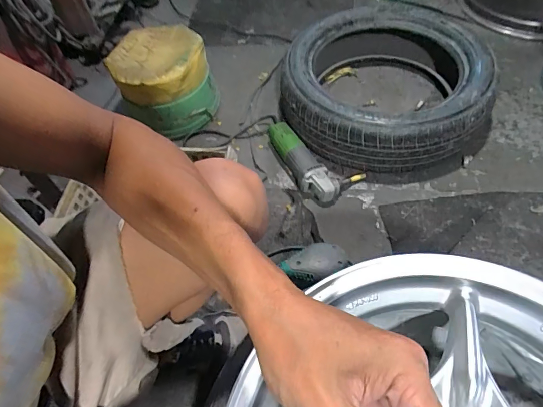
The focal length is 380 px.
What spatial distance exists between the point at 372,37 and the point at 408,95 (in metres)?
0.207

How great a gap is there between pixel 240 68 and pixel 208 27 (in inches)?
9.71

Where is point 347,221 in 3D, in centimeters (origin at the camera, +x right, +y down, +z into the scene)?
(17.0, 4.0, 84.4)

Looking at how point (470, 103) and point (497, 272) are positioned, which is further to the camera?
point (470, 103)

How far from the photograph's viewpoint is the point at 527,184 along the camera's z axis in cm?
86.3

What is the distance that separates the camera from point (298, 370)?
19.2cm

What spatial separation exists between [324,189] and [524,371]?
0.498 metres

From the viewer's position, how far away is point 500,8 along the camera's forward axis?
119.8 centimetres

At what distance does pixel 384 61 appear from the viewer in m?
1.164

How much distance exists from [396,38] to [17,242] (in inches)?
45.60

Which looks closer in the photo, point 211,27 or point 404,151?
point 404,151

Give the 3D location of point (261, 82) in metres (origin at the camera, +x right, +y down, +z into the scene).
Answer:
(-0.031, -0.379, 1.176)

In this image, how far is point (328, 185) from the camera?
84.0cm

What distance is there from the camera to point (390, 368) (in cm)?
18.7

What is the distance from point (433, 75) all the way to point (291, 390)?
1083 millimetres

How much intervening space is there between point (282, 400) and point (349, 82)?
109.3 cm

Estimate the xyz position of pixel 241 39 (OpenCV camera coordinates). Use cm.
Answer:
(-10.8, -59.0, 135.0)

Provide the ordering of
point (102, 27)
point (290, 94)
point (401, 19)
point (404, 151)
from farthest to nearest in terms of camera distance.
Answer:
point (102, 27), point (401, 19), point (290, 94), point (404, 151)

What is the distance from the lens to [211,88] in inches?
41.93

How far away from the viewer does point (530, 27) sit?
1.155 metres

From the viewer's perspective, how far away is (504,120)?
0.985 m

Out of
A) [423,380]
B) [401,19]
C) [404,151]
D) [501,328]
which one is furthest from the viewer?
[401,19]

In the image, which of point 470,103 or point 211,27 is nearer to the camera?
point 470,103
